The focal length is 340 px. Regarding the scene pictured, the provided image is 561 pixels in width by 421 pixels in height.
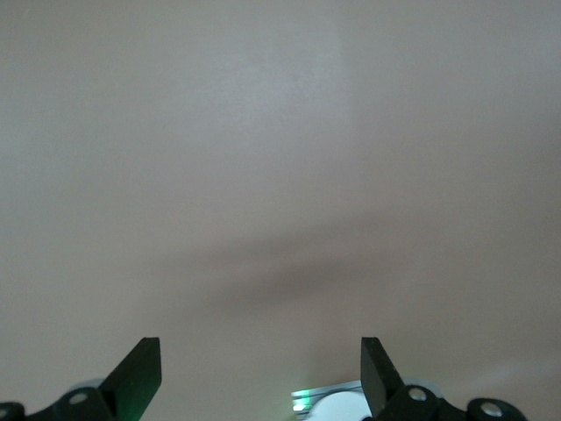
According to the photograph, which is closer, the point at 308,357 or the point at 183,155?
the point at 183,155

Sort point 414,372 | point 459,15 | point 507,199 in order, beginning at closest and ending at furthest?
point 459,15, point 507,199, point 414,372

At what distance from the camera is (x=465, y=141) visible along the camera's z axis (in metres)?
0.60

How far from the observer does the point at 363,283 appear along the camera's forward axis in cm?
64.6

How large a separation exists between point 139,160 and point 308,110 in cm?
30.5

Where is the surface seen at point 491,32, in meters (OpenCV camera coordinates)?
(0.348, -0.305, 0.563)

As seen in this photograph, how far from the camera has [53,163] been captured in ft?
1.92

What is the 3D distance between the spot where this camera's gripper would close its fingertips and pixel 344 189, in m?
0.47

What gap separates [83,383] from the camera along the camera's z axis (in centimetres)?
67.1

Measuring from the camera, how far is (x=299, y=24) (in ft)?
1.81

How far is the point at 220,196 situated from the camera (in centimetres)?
60.5

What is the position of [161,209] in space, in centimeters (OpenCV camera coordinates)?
(-21.7, -0.9, 60.6)

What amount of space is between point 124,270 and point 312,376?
421 mm

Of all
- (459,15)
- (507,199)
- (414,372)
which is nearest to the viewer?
(459,15)

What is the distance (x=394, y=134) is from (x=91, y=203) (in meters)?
0.55

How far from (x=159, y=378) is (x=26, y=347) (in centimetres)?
69.0

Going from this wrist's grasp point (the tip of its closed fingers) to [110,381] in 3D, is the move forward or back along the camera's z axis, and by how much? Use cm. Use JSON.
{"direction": "back", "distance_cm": 4.9}

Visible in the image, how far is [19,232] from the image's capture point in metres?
0.61

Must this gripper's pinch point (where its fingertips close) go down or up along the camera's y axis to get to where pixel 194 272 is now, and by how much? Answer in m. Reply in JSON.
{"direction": "down", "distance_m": 0.045}

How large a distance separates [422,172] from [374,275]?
0.21 metres

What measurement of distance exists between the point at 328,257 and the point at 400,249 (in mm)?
136

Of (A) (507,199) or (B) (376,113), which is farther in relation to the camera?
(A) (507,199)

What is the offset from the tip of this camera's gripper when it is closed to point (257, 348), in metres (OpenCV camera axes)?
(-0.041, 0.202, 0.503)

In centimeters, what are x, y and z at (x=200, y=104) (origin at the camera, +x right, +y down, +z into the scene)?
(-14.0, -18.5, 57.3)

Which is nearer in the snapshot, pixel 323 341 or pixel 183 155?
pixel 183 155

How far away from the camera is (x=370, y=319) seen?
661 mm

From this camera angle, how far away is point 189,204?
606mm
